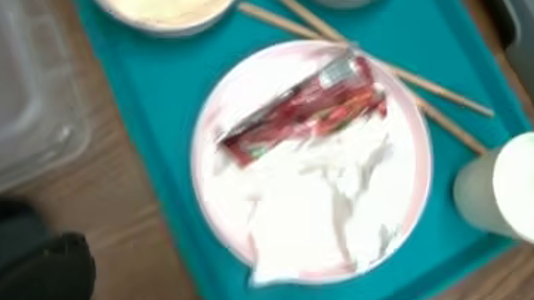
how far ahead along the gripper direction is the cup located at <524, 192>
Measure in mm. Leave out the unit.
195
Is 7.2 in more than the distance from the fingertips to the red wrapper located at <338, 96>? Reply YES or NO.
NO
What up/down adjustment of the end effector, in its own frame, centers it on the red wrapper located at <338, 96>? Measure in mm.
96 down
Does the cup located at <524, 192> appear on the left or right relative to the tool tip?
right
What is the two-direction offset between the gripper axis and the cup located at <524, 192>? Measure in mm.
139 right / 137 down
